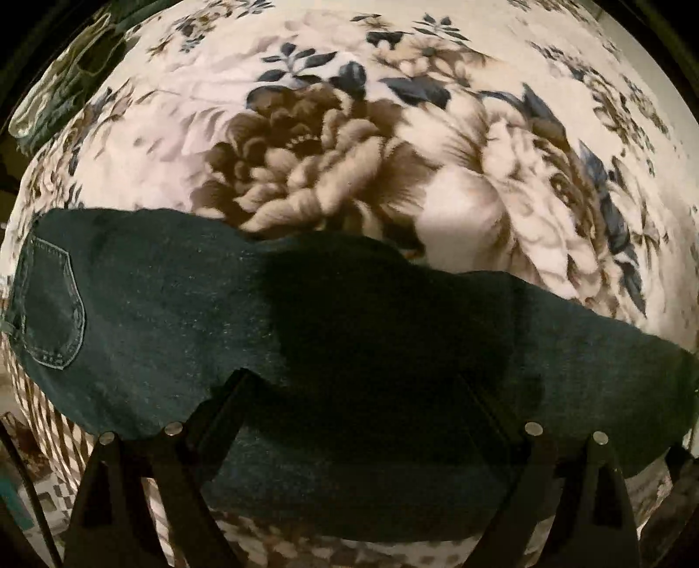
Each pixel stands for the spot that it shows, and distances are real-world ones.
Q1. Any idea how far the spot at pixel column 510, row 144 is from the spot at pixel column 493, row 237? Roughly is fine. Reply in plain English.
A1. 9 centimeters or so.

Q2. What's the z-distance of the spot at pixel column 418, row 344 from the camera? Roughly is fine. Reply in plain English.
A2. Approximately 11 centimeters.

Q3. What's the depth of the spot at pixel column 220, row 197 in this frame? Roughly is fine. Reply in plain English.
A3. It's roughly 15 centimeters from the lens.

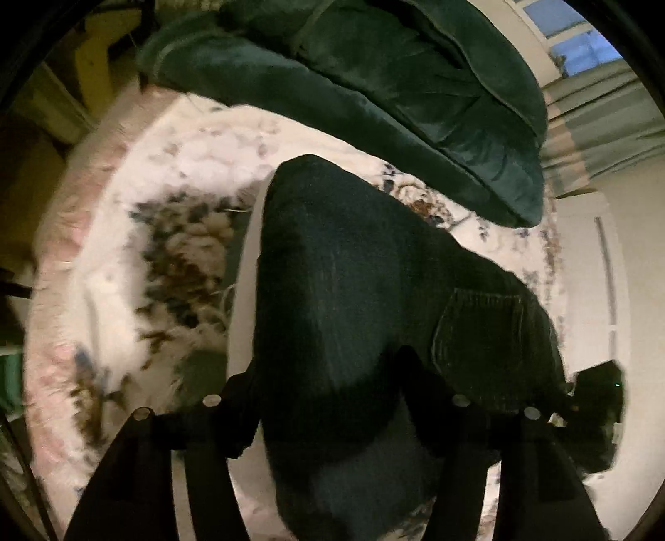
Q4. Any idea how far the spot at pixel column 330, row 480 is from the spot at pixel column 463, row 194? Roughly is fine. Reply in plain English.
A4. 47 centimeters or so.

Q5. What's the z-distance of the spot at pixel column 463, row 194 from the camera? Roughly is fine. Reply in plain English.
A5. Approximately 40 centimeters.

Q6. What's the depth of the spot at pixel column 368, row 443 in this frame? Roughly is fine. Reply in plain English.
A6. It's roughly 9 centimeters from the lens.

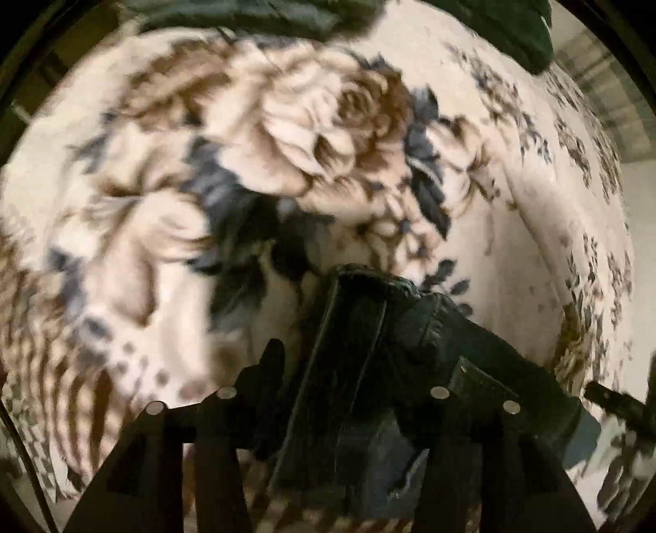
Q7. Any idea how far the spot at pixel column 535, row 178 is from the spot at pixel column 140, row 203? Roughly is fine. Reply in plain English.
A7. 42 centimeters or so.

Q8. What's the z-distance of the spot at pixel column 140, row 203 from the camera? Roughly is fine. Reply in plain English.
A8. Approximately 13 centimeters.

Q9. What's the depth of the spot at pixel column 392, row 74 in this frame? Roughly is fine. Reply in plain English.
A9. It's roughly 19 centimeters from the lens.

